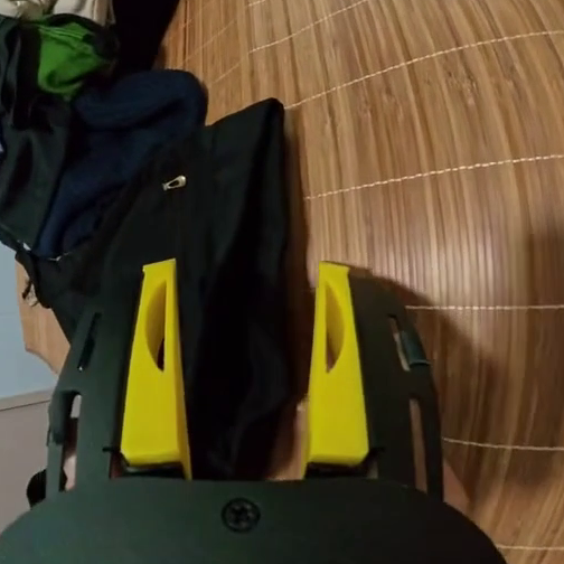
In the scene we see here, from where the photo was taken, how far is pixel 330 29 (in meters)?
0.210

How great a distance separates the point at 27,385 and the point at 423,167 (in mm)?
2288

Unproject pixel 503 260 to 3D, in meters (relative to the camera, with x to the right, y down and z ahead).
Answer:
(0.126, -0.012, 0.155)

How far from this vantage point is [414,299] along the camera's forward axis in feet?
0.617

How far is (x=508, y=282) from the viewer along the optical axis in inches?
6.02

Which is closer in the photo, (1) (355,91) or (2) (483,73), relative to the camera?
(2) (483,73)

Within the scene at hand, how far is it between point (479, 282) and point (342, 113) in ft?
0.493

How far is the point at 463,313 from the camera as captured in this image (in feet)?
0.557

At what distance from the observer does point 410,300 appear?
0.624ft

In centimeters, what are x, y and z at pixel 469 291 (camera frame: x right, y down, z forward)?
(11.1, 0.6, 16.8)

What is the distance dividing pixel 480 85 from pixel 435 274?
0.123 m

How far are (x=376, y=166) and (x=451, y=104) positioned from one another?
65 millimetres

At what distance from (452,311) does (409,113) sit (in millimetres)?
129

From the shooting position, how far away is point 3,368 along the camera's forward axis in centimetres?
138.8

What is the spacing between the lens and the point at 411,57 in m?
0.176

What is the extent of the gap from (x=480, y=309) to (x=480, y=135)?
0.102 m

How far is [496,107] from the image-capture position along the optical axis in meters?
0.148

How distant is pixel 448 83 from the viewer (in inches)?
6.46

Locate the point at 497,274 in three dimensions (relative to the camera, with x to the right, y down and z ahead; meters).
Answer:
(0.124, -0.004, 0.157)
